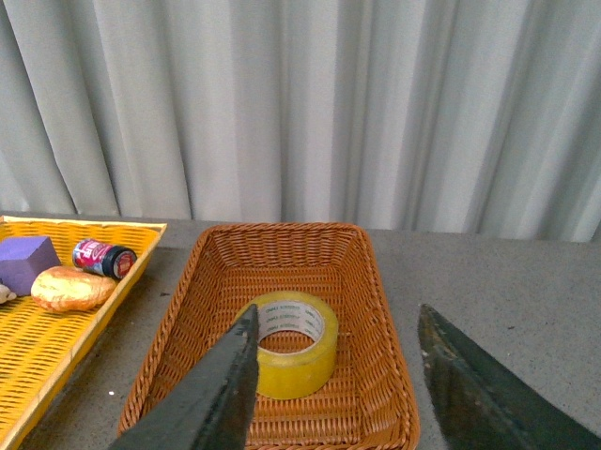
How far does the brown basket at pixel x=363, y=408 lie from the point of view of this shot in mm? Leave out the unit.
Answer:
355
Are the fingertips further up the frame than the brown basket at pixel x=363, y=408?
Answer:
yes
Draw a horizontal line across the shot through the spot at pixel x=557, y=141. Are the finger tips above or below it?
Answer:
below
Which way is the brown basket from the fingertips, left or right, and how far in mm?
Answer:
right: 52
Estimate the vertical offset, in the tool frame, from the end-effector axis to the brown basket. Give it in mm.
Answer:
down: 256
